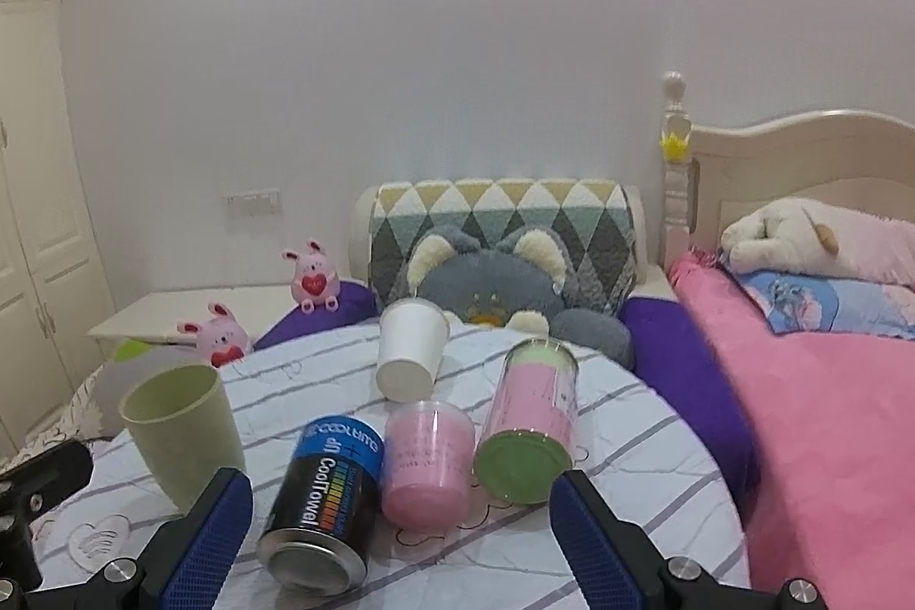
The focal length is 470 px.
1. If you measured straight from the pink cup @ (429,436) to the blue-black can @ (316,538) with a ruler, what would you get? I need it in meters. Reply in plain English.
Measured in 3D, the distance from the pink cup @ (429,436) to the blue-black can @ (316,538) is 0.102 m.
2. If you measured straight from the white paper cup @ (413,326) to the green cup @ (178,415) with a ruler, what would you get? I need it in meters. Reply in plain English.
Measured in 3D, the distance from the white paper cup @ (413,326) to the green cup @ (178,415) is 0.244 m.
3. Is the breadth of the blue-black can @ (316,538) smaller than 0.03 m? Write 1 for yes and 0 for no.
0
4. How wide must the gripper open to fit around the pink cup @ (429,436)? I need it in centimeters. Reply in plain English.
Width-wise, the pink cup @ (429,436) comes in at 5.4 cm.
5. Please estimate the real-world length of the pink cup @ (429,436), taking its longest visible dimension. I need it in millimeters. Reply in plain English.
The estimate for the length of the pink cup @ (429,436) is 87 mm.
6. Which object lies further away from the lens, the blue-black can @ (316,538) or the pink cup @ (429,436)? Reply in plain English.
Of the blue-black can @ (316,538) and the pink cup @ (429,436), the one farther from the camera is the pink cup.
